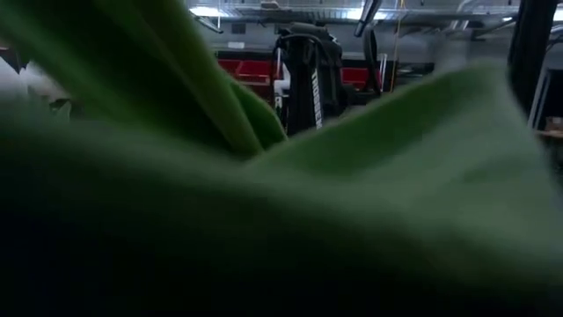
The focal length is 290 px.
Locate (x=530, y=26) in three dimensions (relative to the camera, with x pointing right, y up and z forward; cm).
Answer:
(37.0, 20.1, 42.4)

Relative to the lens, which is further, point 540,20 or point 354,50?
point 354,50

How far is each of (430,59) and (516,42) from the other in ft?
13.435

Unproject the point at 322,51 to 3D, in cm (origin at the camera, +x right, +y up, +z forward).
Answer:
(5.8, 16.3, 42.5)

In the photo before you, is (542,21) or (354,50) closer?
(542,21)

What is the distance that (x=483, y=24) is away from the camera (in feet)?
12.535

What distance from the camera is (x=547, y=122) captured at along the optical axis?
4.091 metres

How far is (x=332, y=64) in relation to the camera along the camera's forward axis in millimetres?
425

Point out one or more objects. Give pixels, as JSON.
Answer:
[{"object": "dim green leaf", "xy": [353, 194]}]

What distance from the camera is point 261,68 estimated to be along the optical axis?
3.503 meters

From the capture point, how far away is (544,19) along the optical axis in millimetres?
416

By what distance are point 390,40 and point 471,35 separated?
114.3cm

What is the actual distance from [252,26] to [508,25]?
358.5 centimetres

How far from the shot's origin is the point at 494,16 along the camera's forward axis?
3.739 meters

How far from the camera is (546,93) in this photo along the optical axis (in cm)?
425.5

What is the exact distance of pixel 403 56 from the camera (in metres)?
3.955

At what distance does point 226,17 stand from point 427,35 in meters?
2.861

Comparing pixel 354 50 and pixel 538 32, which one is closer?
pixel 538 32
